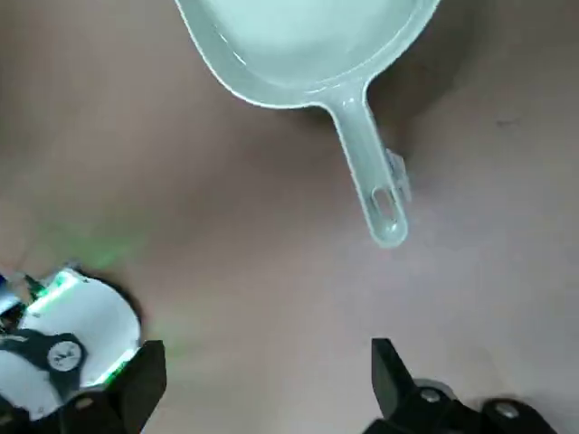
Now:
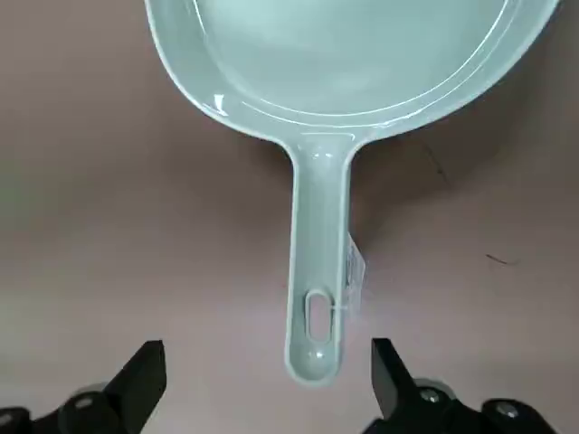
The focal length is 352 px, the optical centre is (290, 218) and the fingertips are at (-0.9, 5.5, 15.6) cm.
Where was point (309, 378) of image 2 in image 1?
[391, 241]
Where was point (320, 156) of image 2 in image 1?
[346, 103]
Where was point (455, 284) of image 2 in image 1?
[480, 154]
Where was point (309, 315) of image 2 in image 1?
[378, 204]
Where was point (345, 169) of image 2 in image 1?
[364, 104]
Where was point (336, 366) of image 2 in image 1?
[406, 227]
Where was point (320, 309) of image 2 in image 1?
[383, 198]
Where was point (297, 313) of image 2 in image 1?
[370, 208]
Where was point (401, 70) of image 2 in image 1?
[378, 22]
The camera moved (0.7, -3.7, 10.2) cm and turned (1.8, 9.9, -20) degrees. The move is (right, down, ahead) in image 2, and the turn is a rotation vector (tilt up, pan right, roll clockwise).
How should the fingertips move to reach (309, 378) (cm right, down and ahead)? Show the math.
In image 1: (391, 241)
Lens distortion: small
Corrected for the turn = (391, 241) rotated by (-1.8, -9.9, 20) degrees = (314, 273)
Shift in y = 273 - 378 = -105 px
Pixels from centre = 273 - 218 = 55 px
Depth = (focal length · move down - pixels from centre · move ahead) / shift = (352 · (-3.7) - 55 · 10.2) / (-105) = (-1302.4 - 561) / (-105) = -1863.4 / (-105) = 17.7 cm
Right of the camera = (x - centre x) · depth / focal length = (309 - 290) · 17.7 / 352 = 1.0 cm
Down from the camera = (y - centre y) · depth / focal length = (378 - 218) · 17.7 / 352 = 8.0 cm
Offset = (right, down, depth) - fingertips = (1.0, 8.0, 17.7) - (-0.9, 5.5, 15.6) = (1.9, 2.5, 2.1) cm
Between the fingers? no
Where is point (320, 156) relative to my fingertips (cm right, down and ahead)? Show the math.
In image 1: (346, 103)
Lens distortion: small, but the point shifts too little to triangulate reliably
Depth by eye ≈ 18.3 cm
Right of the camera = (x - centre x) · depth / focal length = (320 - 290) · 18.3 / 352 = 1.6 cm
Down from the camera = (y - centre y) · depth / focal length = (156 - 218) · 18.3 / 352 = -3.2 cm
Offset = (right, down, depth) - fingertips = (1.6, -3.2, 18.3) - (-0.9, 5.5, 15.6) = (2.5, -8.7, 2.7) cm
Between the fingers? no
